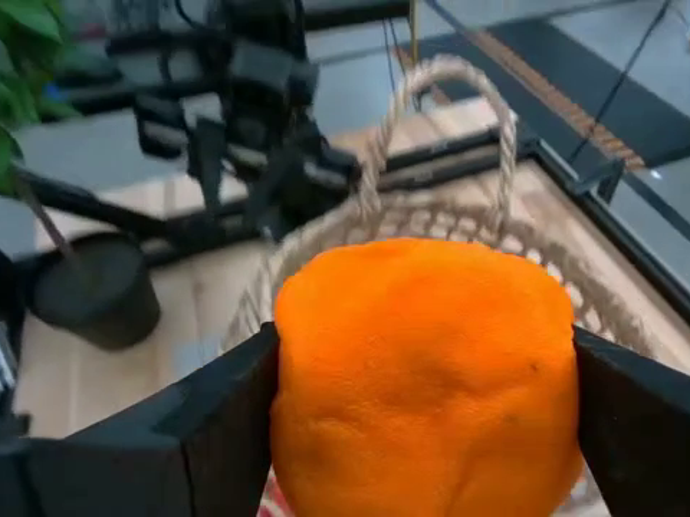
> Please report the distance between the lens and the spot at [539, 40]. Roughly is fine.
104in
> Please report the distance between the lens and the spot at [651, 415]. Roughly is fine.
3in
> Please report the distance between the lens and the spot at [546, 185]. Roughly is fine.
26in
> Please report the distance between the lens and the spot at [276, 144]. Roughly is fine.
16in
